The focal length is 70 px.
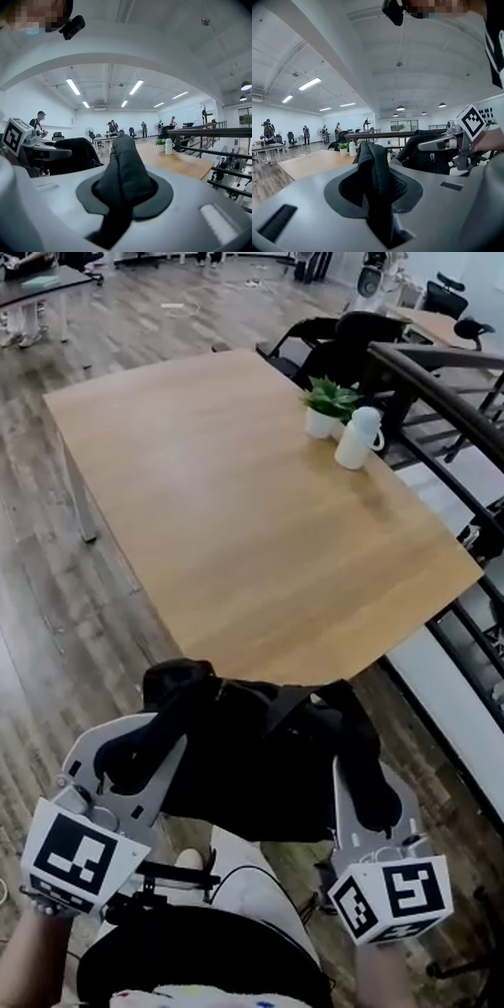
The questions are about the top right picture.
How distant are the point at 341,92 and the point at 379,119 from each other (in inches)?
147.34

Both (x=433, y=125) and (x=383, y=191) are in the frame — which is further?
(x=433, y=125)

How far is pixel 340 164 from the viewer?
2.155 ft

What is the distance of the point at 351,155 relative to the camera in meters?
0.89

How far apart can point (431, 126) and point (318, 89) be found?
9467mm

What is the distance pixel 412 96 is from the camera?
548.9cm

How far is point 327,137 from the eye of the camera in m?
5.26

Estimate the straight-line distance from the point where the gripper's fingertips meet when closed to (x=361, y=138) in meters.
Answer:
1.13

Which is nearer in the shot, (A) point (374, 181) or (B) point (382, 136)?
(A) point (374, 181)

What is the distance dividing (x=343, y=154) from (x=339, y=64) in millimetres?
1371

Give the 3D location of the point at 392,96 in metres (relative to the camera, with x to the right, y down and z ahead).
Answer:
(1.096, -2.310, 5.491)

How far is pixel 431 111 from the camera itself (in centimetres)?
667.3

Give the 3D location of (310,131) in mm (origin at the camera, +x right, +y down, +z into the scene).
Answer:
(-5251, 437, 4517)

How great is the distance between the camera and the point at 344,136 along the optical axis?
1291 millimetres

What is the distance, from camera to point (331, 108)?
5742 mm

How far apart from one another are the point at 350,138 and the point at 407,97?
5992 mm

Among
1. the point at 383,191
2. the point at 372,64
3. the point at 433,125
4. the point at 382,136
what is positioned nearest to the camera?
the point at 383,191

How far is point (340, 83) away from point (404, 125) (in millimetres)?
5845

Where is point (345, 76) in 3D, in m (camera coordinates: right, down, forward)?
(-0.633, -0.976, 1.222)

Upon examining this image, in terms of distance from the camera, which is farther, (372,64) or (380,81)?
(380,81)

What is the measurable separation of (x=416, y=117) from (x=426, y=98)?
196.5 centimetres

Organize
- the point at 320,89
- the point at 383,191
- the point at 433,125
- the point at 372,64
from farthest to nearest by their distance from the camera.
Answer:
1. the point at 433,125
2. the point at 320,89
3. the point at 372,64
4. the point at 383,191

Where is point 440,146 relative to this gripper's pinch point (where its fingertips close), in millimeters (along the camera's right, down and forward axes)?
(158, -3, 48)

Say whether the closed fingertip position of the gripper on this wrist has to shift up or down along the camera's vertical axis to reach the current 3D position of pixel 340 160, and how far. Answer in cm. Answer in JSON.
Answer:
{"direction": "down", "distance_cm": 34.7}

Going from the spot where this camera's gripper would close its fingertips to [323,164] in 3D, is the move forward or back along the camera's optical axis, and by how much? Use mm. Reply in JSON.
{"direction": "forward", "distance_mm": 513}

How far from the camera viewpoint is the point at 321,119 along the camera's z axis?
18.553ft

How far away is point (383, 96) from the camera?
5.43 metres
